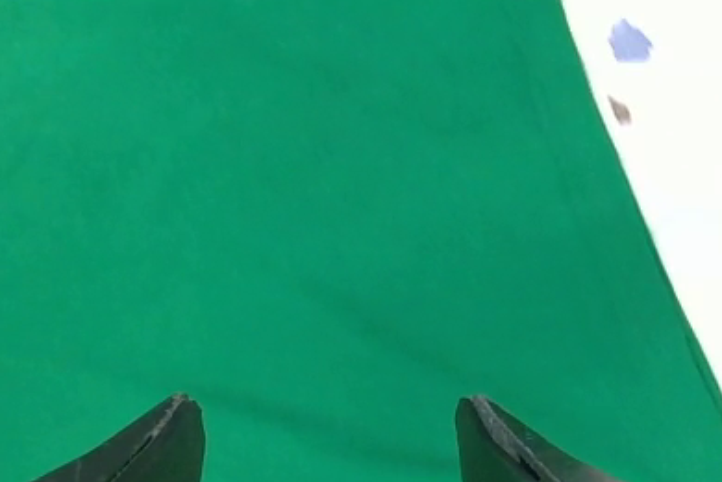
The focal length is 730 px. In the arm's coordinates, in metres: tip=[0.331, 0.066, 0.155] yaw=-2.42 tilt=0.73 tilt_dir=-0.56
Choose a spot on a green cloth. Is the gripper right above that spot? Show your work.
Green cloth: at (93, 141)
Where the gripper would land: (421, 306)
Error right in the image ≈ -0.137 m
Error up in the image ≈ 0.064 m
Image right, in the arm's axes = (cos(yaw), sin(yaw)) = (cos(-2.42), sin(-2.42)) = (-0.751, -0.661)
Image up, in the arm's axes = (-sin(yaw), cos(yaw)) = (0.661, -0.751)
Move = error right × image right + error up × image up = -0.137 × (-0.751, -0.661) + 0.064 × (0.661, -0.751) = (0.145, 0.042) m
Target = tip + move = (0.331, 0.066) + (0.145, 0.042) = (0.476, 0.108) m
Distance to move = √(0.145² + 0.042²) = 0.151 m
Lined up (within 0.02 m)? 0.151 ≥ 0.02, so no
